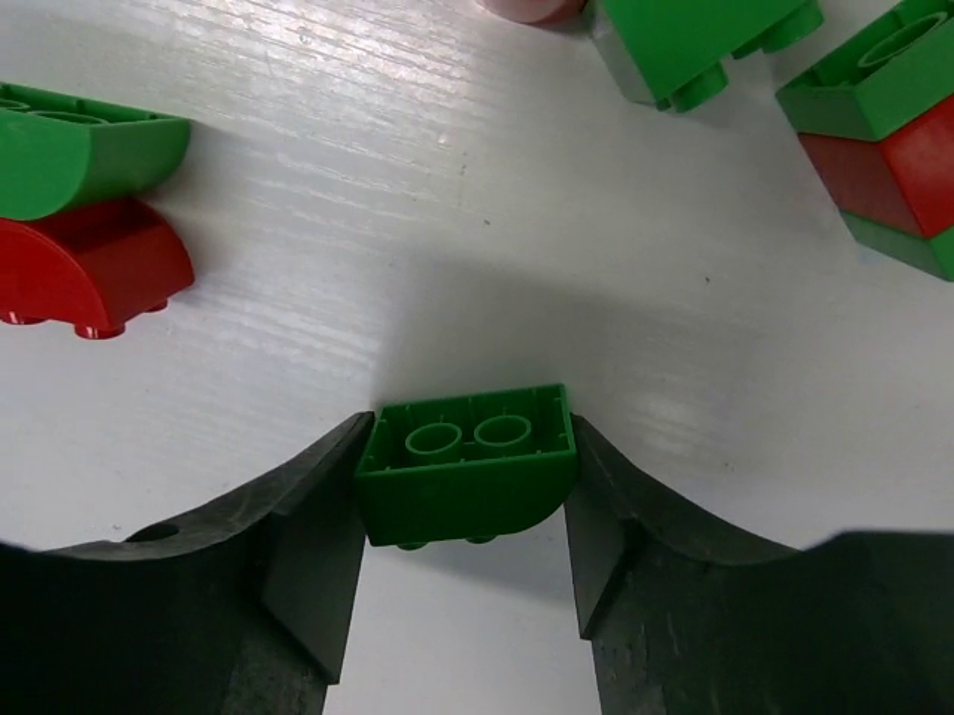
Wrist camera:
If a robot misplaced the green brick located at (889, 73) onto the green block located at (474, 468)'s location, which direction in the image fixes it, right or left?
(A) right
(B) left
A
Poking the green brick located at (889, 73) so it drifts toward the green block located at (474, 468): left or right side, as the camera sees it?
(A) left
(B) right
B
